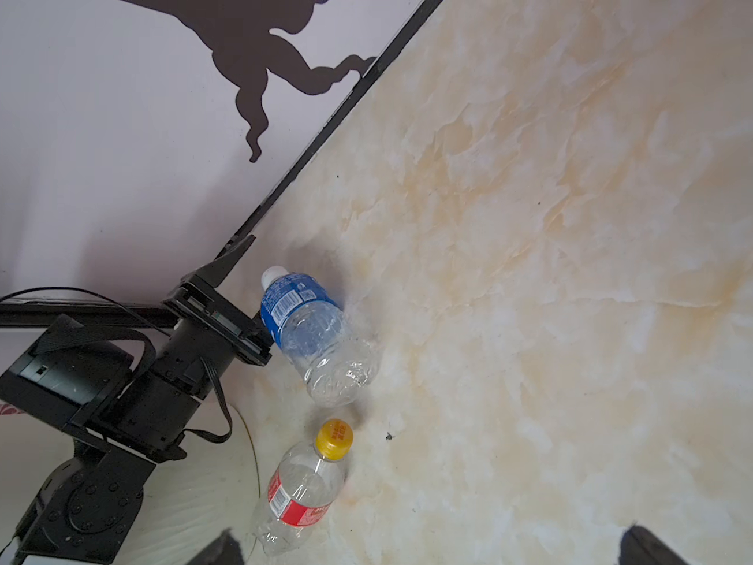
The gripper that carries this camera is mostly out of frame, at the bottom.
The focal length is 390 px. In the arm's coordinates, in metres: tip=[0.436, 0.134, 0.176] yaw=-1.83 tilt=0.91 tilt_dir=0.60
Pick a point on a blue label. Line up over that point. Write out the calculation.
Blue label: at (293, 290)
Going straight down, the gripper lands at: (631, 445)
Error right in the picture ≈ -0.256 m
Error up in the picture ≈ 0.102 m
Picture right, in the arm's axes = (cos(yaw), sin(yaw)) = (cos(-1.83), sin(-1.83)) = (-0.256, -0.967)
Picture up, in the arm's axes = (-sin(yaw), cos(yaw)) = (0.967, -0.256)
Move = error right · picture right + error up · picture up = -0.256 · (-0.256, -0.967) + 0.102 · (0.967, -0.256) = (0.164, 0.221) m
Target = tip + move = (0.436, 0.134) + (0.164, 0.221) = (0.600, 0.355) m
Length of the move = √(0.164² + 0.221²) = 0.275 m
Lined up before moving (within 0.02 m)? 0.275 ≥ 0.02, so no
